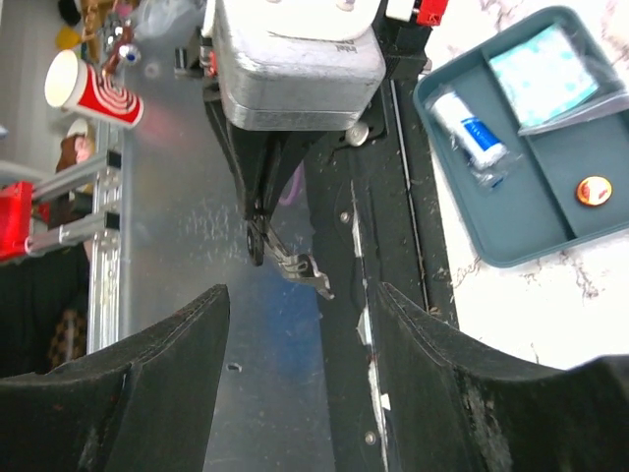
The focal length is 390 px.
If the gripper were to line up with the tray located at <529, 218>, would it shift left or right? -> right
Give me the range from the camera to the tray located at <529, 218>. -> approximately 359 mm
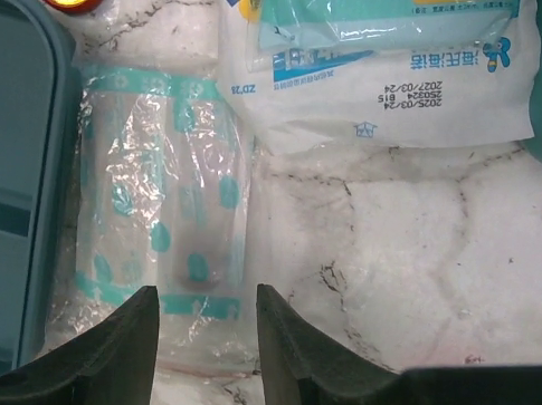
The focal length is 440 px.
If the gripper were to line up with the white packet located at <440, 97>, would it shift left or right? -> right
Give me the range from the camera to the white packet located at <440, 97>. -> approximately 133 mm
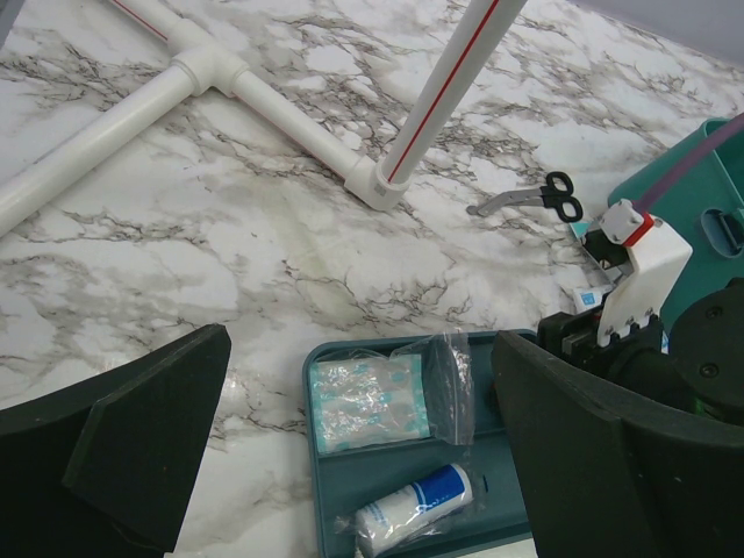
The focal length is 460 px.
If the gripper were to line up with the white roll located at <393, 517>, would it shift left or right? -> right
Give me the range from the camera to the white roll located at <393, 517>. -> approximately 303 mm
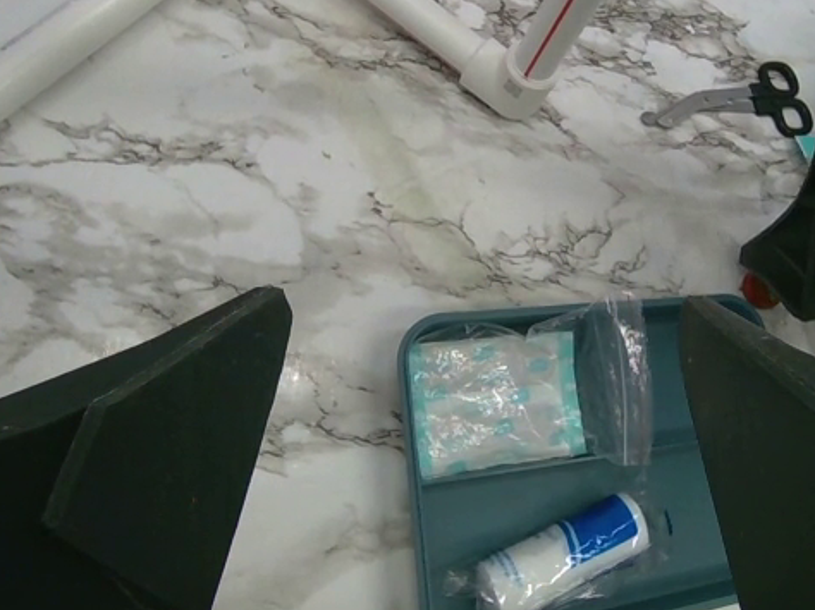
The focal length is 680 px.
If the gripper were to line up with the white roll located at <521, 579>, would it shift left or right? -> right
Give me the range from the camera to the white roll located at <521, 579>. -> approximately 301 mm
